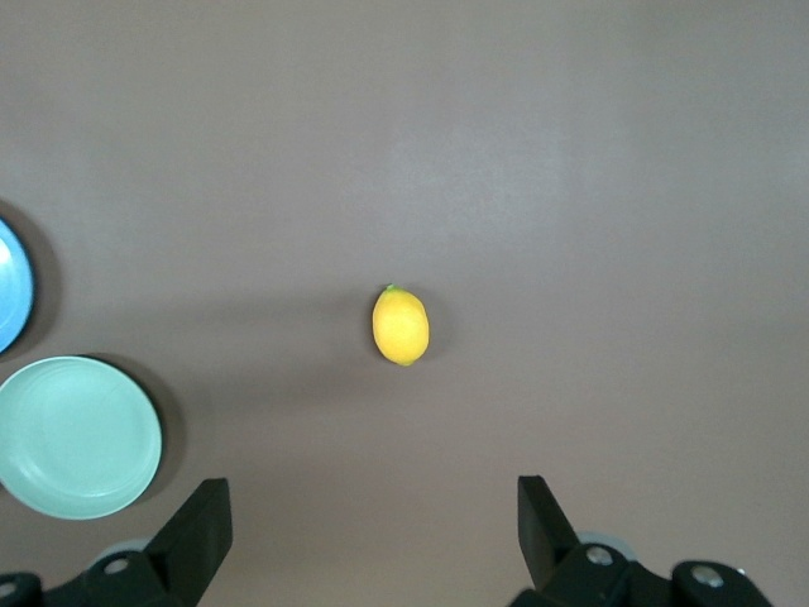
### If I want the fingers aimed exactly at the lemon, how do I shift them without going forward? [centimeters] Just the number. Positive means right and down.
(0.6, -0.6)

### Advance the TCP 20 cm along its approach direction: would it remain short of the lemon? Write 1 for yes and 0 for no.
1

